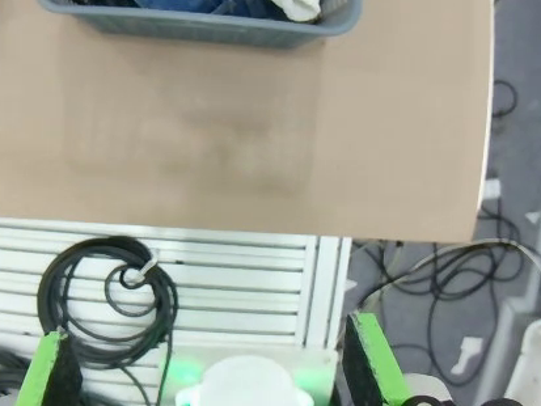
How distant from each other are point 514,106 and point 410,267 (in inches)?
25.03

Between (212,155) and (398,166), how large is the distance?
0.181 m

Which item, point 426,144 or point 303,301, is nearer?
point 426,144

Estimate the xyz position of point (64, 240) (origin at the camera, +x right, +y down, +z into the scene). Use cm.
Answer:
(-25.8, 4.7, 56.2)

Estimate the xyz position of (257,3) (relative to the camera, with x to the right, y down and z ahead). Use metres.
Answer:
(-0.009, -0.165, 0.371)

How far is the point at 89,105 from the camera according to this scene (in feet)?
1.341

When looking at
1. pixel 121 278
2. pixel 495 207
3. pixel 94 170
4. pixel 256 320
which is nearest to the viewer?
pixel 94 170

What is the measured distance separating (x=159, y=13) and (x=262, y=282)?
15.46 inches

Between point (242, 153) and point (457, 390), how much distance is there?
155.0 cm

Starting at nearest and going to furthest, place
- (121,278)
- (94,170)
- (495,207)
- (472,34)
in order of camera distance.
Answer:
(94,170)
(472,34)
(121,278)
(495,207)

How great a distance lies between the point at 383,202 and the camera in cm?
46.3

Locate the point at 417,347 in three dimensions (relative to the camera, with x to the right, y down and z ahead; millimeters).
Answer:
(503, 485, 1523)

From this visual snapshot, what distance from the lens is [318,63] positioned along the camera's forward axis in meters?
0.433

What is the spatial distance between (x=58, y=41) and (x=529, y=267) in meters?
1.638

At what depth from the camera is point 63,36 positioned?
0.395 m

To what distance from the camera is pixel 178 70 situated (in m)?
0.416

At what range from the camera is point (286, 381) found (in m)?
0.589

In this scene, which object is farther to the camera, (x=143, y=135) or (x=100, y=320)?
(x=100, y=320)

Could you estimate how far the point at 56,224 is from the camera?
1.823 feet

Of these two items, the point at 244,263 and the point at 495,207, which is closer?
the point at 244,263

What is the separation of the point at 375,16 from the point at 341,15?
12.6 cm

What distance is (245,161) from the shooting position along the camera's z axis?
43.8cm

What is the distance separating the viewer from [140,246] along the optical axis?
56.5 centimetres
